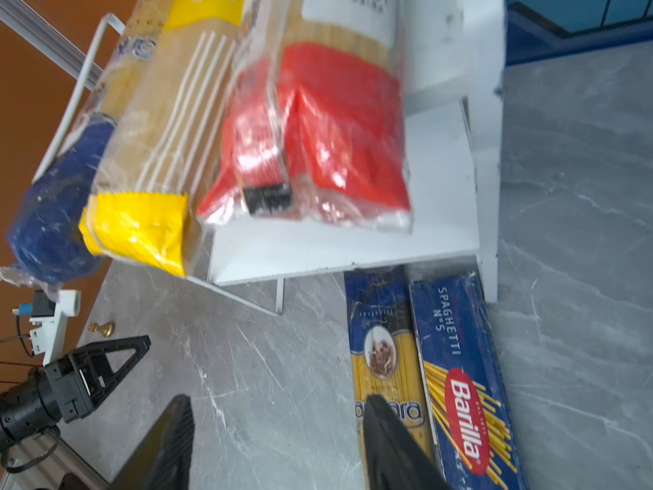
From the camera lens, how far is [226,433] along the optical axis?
1.571ft

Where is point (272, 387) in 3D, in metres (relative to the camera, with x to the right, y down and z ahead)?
(-0.083, 0.192, 0.476)

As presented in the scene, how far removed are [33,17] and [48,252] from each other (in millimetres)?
752

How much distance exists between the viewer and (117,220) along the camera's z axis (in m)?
0.128

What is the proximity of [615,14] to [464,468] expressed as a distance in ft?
1.728

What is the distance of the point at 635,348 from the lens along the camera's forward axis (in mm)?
355

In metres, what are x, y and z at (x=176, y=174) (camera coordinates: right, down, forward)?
(-0.065, -0.028, 0.131)

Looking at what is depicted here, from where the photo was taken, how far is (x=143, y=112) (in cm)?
14.2

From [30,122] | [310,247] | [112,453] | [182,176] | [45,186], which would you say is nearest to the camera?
[182,176]

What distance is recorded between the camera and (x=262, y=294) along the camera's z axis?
538mm

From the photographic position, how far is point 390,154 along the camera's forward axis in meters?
0.103

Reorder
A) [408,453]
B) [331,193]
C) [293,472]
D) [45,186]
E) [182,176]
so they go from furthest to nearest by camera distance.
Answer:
[293,472] > [45,186] > [182,176] > [331,193] > [408,453]

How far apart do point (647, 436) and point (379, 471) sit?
37.4cm

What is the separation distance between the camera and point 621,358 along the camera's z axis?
355 mm

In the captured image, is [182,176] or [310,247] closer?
[182,176]

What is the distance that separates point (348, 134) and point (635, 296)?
405 millimetres

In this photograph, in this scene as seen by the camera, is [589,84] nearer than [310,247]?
No

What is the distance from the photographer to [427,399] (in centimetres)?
37.8

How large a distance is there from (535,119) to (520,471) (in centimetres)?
38.5

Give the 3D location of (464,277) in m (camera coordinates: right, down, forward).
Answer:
(0.155, 0.033, 0.401)

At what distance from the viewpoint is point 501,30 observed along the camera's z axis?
10.9cm

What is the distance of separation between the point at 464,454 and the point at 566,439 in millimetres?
98

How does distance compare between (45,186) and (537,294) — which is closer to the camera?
(45,186)
